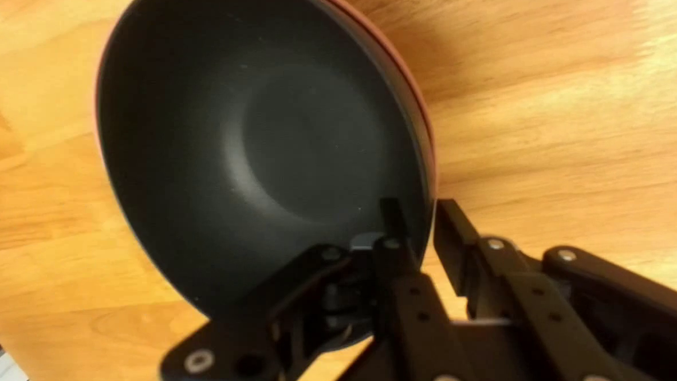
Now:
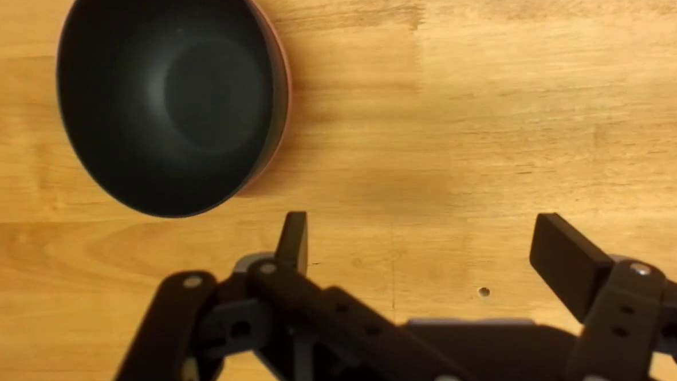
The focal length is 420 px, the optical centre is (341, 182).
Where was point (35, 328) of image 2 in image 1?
out of view
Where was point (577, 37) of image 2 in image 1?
out of view
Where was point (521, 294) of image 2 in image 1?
out of view
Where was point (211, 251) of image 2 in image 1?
hidden
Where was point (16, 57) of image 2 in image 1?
[73, 137]
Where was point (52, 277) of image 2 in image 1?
hidden
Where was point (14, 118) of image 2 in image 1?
[95, 203]
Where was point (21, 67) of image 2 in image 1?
[82, 147]
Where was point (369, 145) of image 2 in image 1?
[555, 162]
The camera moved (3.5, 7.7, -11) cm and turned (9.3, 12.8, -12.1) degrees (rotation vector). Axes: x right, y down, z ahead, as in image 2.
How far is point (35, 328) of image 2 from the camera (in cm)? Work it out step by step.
Same point in image 1: out of view, so can't triangulate
Estimated depth ≈ 45.0 cm
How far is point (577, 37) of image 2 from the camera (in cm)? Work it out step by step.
Same point in image 1: out of view, so can't triangulate
Estimated depth ≈ 31.0 cm
